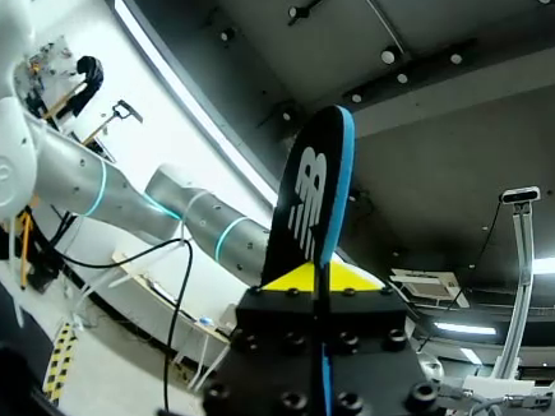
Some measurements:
<question>Is point x=479, y=166 in front of point x=120, y=83, as seen from the camera?</question>
<answer>Yep.</answer>
<question>Is point x=212, y=287 in front of point x=291, y=45, as seen from the camera?</question>
<answer>Nope.</answer>
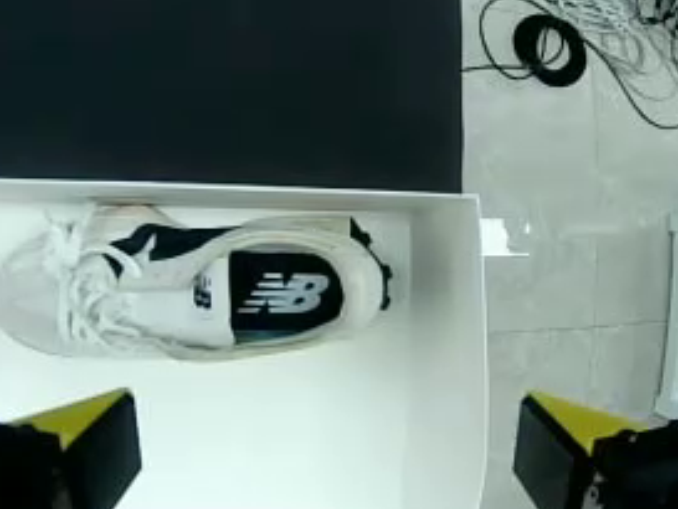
<question>Is point x=676, y=93 in front of point x=162, y=207, as seen from the camera?</question>
<answer>Nope.</answer>
<question>Is point x=565, y=296 in front of point x=217, y=21, as seen from the camera?</question>
<answer>Nope.</answer>
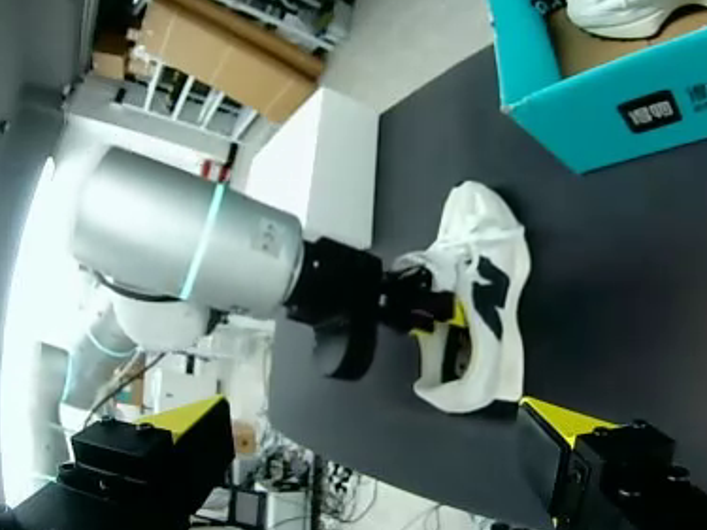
<question>Is point x=323, y=129 in front of point x=545, y=61, as seen from the camera?</question>
<answer>Nope.</answer>
<question>Is point x=378, y=61 in front of point x=164, y=268, as seen from the camera?</question>
<answer>Nope.</answer>
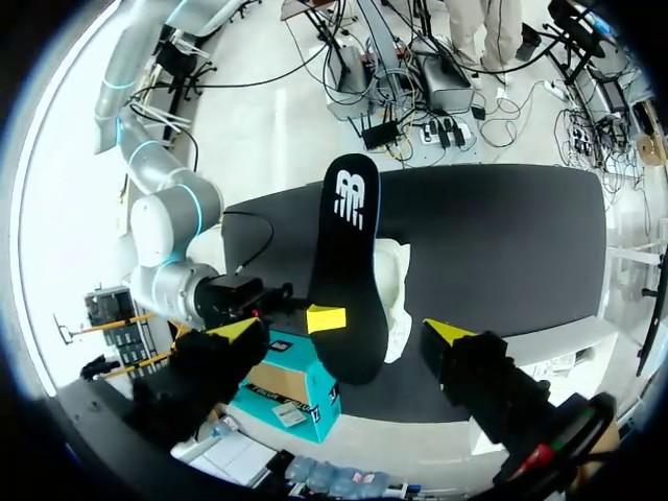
<question>Is point x=313, y=63 in front of point x=362, y=302, as seen from the camera?</question>
<answer>Nope.</answer>
<question>Is point x=233, y=94 in front of point x=351, y=378, as seen from the camera?</question>
<answer>Nope.</answer>
